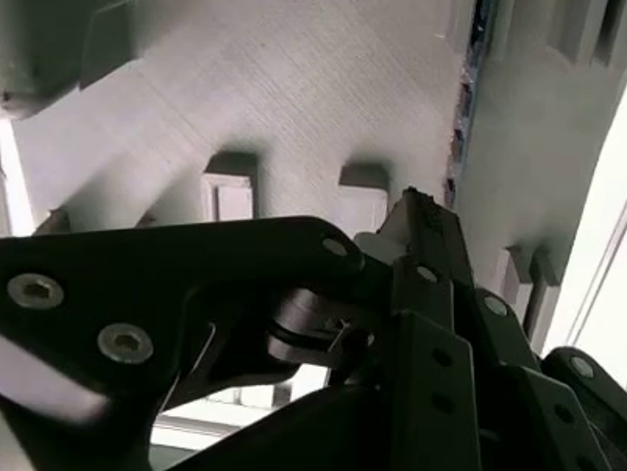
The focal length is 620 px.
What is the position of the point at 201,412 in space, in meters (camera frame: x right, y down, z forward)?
(-0.053, 0.085, 0.298)

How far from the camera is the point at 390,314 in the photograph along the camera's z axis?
0.352 ft

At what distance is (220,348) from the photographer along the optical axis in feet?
0.345

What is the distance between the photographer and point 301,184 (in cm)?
22.5

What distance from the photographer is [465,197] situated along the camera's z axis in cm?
22.0

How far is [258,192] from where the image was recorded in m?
0.229

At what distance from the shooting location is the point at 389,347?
98mm

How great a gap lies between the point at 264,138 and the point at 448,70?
0.217 feet

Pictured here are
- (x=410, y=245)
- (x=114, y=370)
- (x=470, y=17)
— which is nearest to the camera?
(x=114, y=370)

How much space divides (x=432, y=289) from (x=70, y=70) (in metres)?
0.073

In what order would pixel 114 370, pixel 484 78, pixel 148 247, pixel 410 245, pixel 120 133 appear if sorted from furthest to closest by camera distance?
1. pixel 120 133
2. pixel 484 78
3. pixel 410 245
4. pixel 148 247
5. pixel 114 370

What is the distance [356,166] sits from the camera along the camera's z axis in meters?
0.219

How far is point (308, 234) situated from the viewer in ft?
0.386

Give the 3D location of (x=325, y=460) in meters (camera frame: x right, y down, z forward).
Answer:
(0.001, 0.028, 0.076)

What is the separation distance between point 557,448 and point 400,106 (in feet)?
0.473

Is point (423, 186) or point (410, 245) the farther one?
point (423, 186)

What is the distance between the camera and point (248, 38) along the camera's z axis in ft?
0.666

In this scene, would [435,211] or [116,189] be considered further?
[116,189]

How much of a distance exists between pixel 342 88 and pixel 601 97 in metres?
0.085

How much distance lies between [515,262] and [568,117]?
54 mm

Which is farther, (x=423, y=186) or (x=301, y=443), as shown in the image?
(x=423, y=186)

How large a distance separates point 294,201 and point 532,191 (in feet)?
0.283

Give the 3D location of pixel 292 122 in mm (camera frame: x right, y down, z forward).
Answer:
(-7, -38, 215)
